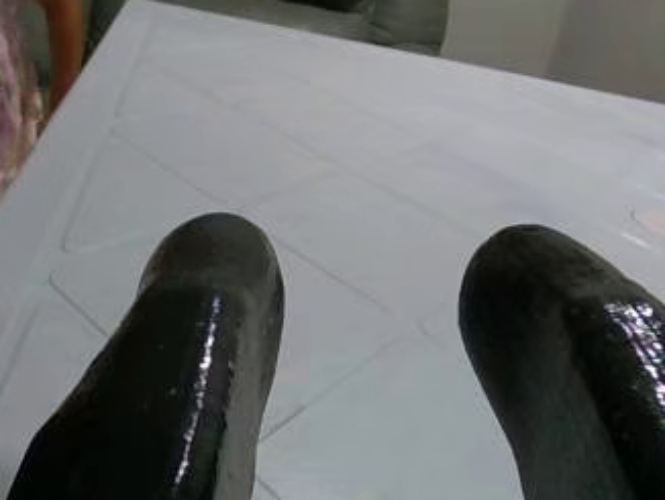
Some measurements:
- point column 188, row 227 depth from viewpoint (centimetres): 10
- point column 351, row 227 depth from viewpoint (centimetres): 43
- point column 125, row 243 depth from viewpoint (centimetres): 35
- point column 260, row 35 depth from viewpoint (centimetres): 79
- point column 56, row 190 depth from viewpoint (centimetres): 38
